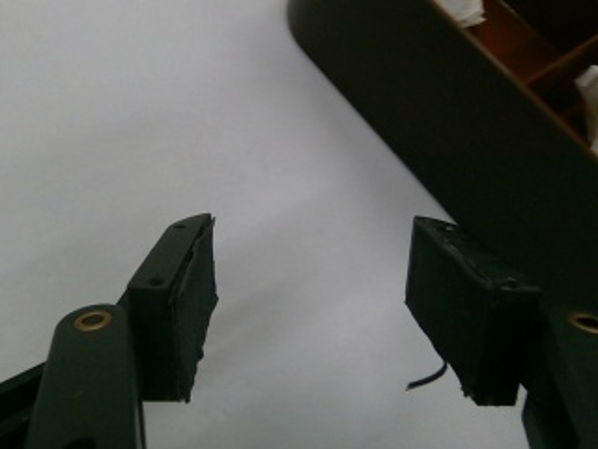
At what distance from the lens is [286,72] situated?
0.190 metres

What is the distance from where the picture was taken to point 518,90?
0.123 m

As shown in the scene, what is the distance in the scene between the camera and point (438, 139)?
6.22 inches

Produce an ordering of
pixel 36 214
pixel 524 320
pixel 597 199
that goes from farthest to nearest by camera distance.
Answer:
1. pixel 36 214
2. pixel 597 199
3. pixel 524 320

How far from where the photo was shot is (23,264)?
13.6 centimetres

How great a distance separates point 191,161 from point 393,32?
9.1 cm

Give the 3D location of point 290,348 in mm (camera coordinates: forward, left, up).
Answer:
(143, 3, -44)

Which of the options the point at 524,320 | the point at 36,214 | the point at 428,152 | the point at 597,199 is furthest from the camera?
the point at 428,152

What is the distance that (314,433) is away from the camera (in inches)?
5.28

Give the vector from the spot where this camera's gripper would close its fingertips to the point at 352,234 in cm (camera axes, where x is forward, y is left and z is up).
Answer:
(5.1, -1.8, 0.3)

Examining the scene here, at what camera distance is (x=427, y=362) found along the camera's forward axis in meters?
0.150

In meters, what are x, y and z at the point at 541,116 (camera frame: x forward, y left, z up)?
(0.122, -0.071, 0.032)

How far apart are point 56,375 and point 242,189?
0.378 ft

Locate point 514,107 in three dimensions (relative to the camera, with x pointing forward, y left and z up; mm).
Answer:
(127, -66, 36)

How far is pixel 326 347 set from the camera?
0.146 meters

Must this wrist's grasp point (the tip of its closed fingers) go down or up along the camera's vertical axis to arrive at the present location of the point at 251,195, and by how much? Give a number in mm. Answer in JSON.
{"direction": "up", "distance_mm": 19}

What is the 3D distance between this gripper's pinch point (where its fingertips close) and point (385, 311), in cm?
5.6

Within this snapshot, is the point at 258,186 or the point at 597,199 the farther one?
the point at 258,186

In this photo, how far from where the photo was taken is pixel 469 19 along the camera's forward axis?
213mm

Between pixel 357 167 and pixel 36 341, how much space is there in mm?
137

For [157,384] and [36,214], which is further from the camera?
[36,214]

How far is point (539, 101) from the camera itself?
121mm

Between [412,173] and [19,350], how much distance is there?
162mm

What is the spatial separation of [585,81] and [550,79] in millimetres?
35

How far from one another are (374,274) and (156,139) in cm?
10.4

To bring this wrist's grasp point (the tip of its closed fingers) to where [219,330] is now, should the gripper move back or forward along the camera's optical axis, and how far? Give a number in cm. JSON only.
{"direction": "forward", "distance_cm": 2.7}
